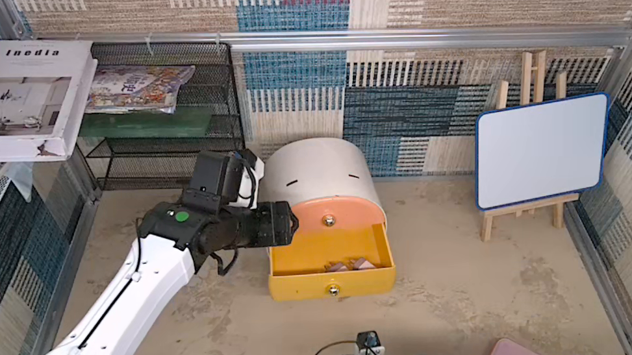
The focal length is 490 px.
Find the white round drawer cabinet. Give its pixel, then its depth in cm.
(319, 168), 95.1 cm
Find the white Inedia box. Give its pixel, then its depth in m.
(19, 100), 0.764 m
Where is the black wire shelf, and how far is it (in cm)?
(158, 113), 83.3 cm
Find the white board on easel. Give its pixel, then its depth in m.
(535, 153), 1.017 m
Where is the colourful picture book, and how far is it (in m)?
(141, 89), 0.856 m
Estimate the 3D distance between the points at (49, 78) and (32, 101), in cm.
6.1
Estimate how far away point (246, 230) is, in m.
0.693
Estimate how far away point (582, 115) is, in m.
1.040
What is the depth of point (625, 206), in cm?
103.6
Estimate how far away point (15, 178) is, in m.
0.776
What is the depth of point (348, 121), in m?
1.142
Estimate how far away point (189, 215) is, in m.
0.574
